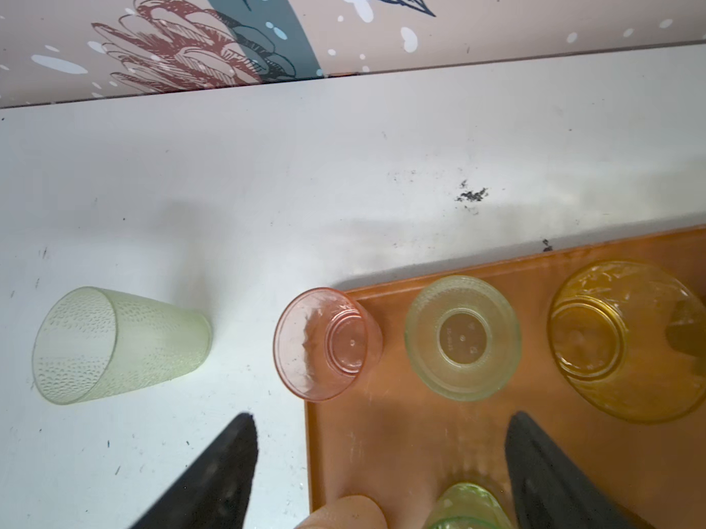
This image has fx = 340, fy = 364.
Input: which way from the tall frosted cream tumbler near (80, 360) is the gripper in the image, left or right?
(A) right
(B) left
Output: A
Input: do the fingertips undershoot the tall frosted cream tumbler when the gripper goes 110 mm forward?
(A) Yes
(B) No
Output: A
